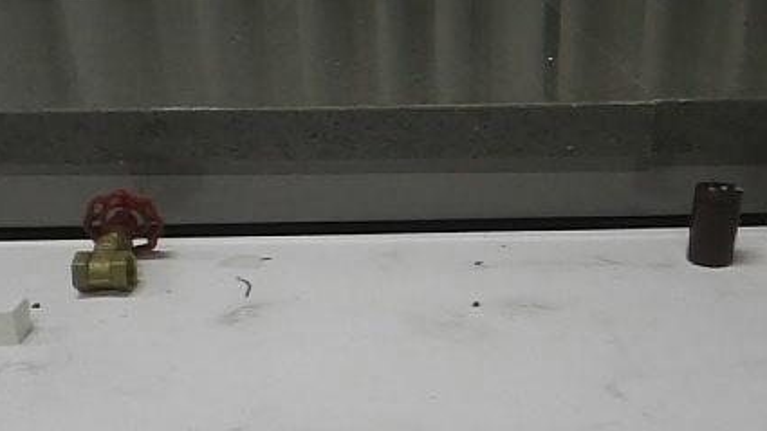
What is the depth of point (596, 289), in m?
0.571
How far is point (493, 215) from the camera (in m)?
0.668
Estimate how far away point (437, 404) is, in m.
0.446
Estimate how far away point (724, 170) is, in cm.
65.3
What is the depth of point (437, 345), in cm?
50.5
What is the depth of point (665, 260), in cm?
60.8
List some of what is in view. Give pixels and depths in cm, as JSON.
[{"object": "dark brown pipe coupling", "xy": [715, 224], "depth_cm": 57.7}, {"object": "brass valve red handwheel", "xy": [116, 217], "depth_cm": 60.2}]
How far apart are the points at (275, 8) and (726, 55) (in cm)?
65.3
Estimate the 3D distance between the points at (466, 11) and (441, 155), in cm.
67.2
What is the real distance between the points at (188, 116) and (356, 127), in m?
0.117
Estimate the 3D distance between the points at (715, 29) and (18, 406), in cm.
112.4
